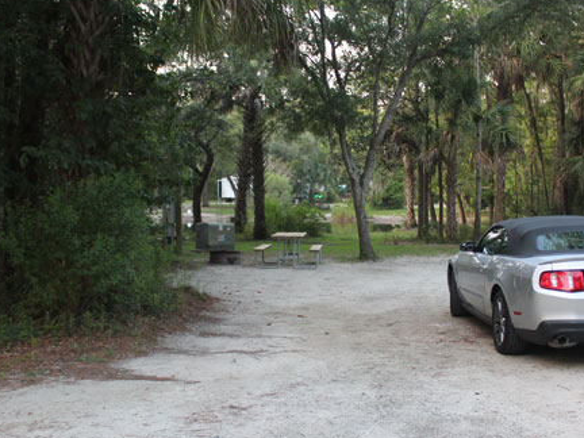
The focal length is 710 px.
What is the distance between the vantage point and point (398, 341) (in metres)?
8.70

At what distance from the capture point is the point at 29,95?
9470 mm

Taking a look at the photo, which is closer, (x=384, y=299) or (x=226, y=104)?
(x=384, y=299)

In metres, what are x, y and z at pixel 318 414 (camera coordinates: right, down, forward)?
(0.21, 1.57, 5.62)

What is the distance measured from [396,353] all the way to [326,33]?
13.4 m

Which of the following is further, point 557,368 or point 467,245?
point 467,245

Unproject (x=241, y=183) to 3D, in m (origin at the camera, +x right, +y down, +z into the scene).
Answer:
(-2.18, -1.54, 30.80)

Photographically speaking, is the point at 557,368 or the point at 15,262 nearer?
the point at 557,368

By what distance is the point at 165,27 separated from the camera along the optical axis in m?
10.6

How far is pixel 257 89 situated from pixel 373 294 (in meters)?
14.2

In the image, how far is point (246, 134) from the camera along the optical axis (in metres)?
28.3

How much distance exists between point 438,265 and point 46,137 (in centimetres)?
1215

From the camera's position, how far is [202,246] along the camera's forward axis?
20.8m

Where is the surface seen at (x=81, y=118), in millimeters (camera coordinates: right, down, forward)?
(-2607, -1246, 8953)

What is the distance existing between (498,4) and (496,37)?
0.95 m

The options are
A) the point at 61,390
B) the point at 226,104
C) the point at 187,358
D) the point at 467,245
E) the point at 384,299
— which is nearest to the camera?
the point at 61,390

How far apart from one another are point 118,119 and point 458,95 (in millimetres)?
18033

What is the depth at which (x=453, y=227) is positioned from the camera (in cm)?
2848

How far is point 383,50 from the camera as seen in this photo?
19516 millimetres

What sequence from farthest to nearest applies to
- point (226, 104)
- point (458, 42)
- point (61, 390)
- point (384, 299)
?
1. point (226, 104)
2. point (458, 42)
3. point (384, 299)
4. point (61, 390)

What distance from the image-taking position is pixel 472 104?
83.6 feet

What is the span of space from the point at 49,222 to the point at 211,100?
60.7 feet

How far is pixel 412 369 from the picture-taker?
7161 mm
